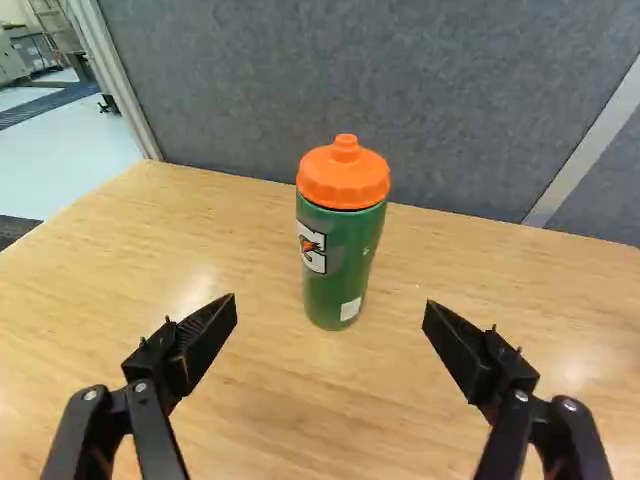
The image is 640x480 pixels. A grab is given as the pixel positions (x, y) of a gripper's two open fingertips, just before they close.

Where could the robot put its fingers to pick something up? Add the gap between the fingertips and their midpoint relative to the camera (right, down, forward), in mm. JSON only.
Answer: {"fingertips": [[282, 181], [402, 190]], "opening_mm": 90, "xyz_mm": [9, -48, 178]}

